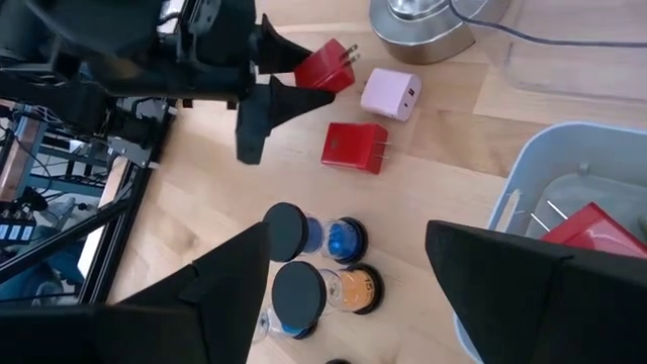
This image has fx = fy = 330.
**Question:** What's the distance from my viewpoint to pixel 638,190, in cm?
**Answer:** It's 20.8 cm away.

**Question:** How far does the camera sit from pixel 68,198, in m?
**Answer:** Estimated at 2.035 m.

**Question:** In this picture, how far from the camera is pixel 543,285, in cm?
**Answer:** It's roughly 6.1 cm from the lens.

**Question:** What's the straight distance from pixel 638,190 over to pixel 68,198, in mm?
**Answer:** About 2565 mm apart.

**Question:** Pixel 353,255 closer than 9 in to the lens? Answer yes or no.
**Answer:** no

